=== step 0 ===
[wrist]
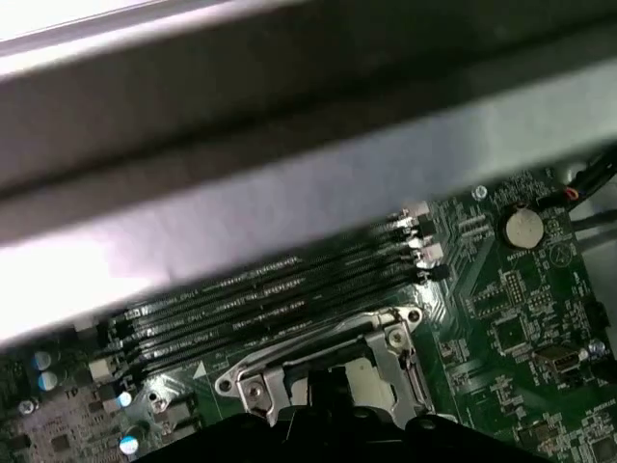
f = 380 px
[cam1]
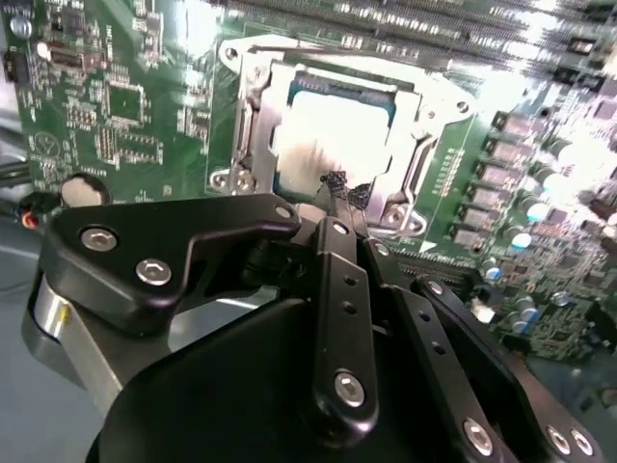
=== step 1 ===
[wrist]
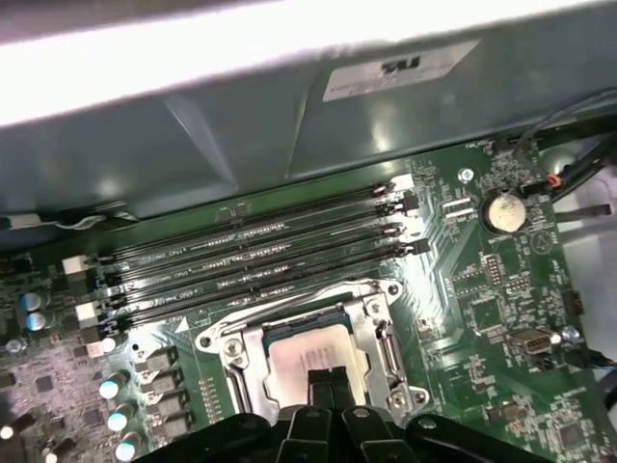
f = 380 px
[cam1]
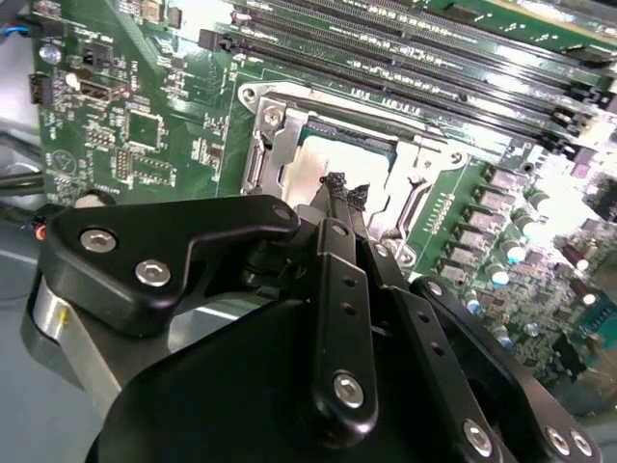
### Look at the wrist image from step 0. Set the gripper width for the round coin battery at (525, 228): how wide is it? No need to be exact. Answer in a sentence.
It measures about 2 cm.

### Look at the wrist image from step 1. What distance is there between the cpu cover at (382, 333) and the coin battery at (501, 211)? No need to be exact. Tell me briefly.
Straight line: 9 cm.

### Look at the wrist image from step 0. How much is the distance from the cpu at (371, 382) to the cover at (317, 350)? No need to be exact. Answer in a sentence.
The distance is about 3 cm.

